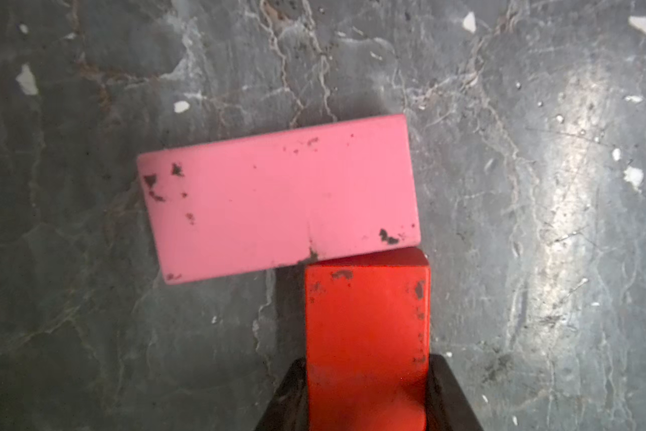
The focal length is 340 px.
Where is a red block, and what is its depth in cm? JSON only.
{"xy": [365, 320], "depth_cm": 7.3}
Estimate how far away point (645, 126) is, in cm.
8.4
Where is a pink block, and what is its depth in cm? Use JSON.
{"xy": [278, 198], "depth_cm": 7.2}
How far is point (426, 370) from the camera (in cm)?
7.4
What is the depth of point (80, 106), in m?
0.082
